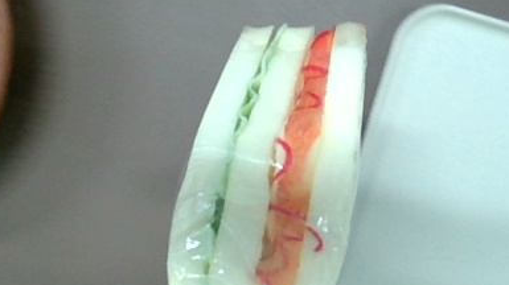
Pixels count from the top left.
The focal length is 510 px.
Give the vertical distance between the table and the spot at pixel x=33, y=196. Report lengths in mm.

0

